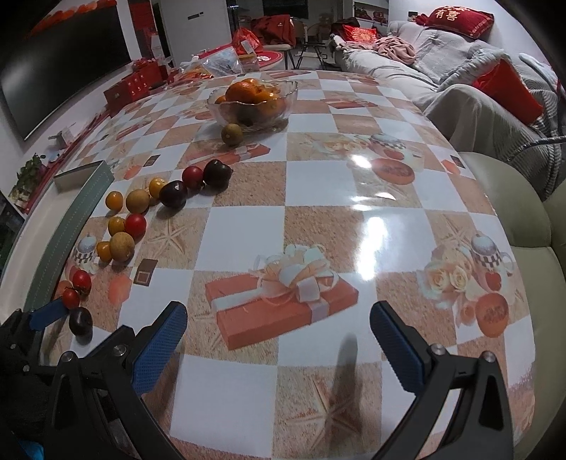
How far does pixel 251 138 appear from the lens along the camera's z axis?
0.815 ft

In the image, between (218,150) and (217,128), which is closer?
(218,150)

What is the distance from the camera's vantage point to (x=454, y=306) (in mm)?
120

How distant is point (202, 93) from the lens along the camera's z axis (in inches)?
15.11

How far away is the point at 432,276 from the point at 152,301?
0.713ft

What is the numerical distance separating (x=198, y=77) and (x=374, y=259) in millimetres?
1076

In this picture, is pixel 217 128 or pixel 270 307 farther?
pixel 217 128

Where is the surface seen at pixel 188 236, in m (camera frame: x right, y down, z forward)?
(-0.075, -0.004, 0.173)

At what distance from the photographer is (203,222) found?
180 millimetres

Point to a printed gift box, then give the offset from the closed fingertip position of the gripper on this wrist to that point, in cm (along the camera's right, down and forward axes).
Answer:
(279,301), offset (0.0, 0.2, 1.0)

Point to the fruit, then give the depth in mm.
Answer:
(122, 247), 153 mm

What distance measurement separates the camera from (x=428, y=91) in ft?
1.953

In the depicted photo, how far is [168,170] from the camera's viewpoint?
9.03 inches

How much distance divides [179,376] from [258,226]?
128 mm

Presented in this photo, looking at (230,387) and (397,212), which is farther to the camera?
(397,212)

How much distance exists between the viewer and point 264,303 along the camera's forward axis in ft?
0.457

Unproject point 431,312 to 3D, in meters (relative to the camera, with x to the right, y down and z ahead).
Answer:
(0.110, 0.051, 0.122)

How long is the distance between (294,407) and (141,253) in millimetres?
172

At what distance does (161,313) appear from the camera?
0.091 m
